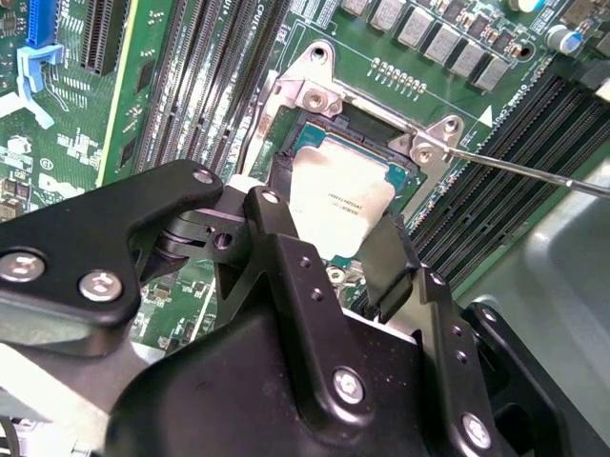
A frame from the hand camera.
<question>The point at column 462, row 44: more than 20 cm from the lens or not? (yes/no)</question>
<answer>No</answer>
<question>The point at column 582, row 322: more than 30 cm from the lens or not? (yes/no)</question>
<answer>No</answer>
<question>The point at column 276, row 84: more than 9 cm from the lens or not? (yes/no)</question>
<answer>Yes</answer>
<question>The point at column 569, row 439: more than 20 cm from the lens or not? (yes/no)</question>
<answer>No</answer>
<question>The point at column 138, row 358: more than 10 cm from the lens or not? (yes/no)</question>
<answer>No</answer>
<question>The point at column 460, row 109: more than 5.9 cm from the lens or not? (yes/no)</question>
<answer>Yes</answer>
